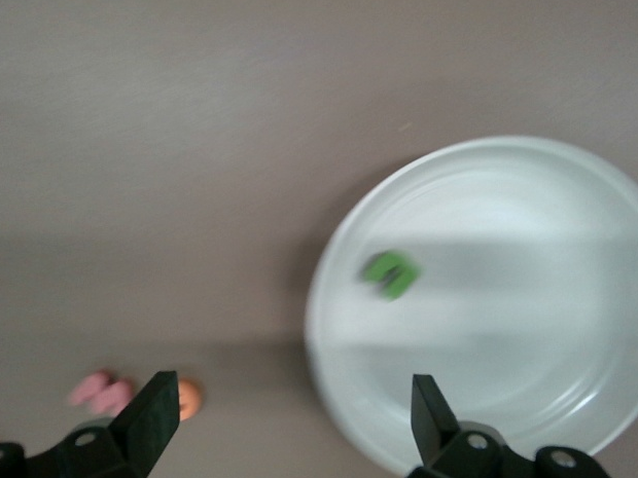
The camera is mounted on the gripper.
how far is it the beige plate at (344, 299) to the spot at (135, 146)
14.7 cm

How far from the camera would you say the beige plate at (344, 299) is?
22.7 cm

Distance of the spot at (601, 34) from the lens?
21.5 cm

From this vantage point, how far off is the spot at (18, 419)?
25.1 cm

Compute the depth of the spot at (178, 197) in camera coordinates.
23.0 cm

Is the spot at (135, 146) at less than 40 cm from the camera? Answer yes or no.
yes

